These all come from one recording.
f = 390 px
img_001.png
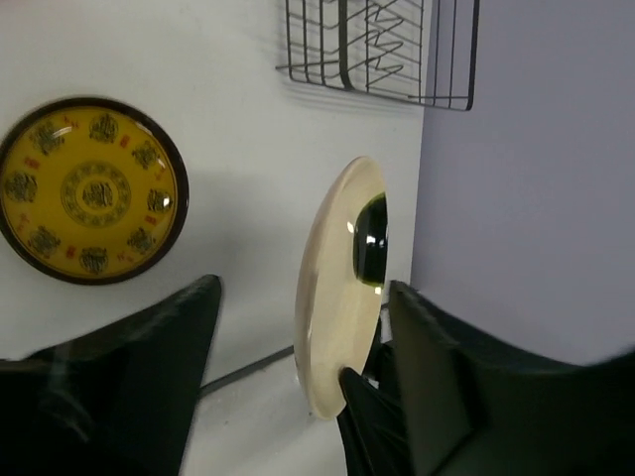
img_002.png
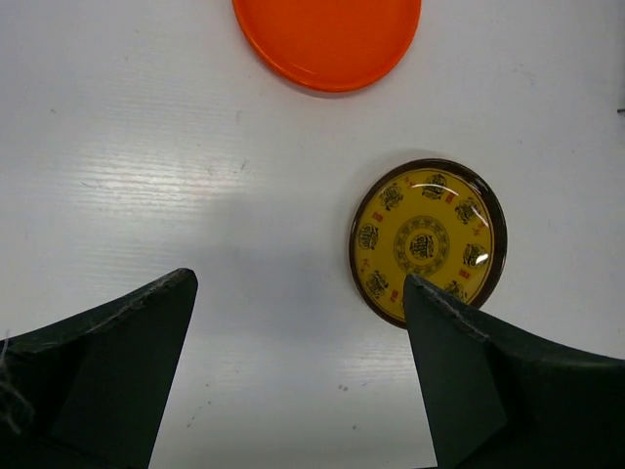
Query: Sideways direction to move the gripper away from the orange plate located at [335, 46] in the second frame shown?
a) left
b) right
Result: a) left
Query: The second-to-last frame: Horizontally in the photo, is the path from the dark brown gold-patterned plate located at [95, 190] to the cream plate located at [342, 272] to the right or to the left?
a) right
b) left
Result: a) right
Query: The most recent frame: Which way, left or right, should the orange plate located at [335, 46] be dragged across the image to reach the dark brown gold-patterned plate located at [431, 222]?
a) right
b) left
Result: a) right
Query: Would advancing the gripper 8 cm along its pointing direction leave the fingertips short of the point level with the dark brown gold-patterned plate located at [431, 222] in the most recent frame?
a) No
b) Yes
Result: b) Yes
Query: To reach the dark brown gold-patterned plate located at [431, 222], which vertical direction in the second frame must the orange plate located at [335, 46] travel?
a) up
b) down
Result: b) down
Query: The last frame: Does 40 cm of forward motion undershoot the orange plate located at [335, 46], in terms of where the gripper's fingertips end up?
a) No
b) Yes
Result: a) No
